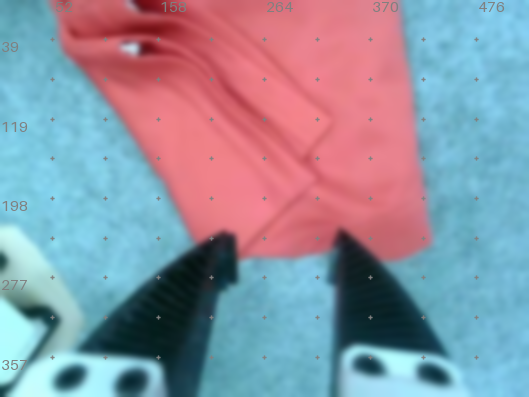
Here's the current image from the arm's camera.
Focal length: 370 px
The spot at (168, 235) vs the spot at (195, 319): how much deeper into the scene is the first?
129 mm.
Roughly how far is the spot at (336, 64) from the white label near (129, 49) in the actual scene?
93 mm.
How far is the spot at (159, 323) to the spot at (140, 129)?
123 mm.
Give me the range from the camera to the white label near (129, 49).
165 mm.
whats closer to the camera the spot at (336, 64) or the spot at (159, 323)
The spot at (159, 323).
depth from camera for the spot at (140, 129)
190 mm.
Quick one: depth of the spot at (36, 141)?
197 mm.
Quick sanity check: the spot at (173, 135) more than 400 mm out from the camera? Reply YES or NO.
NO.
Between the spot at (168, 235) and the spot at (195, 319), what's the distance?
135 mm.
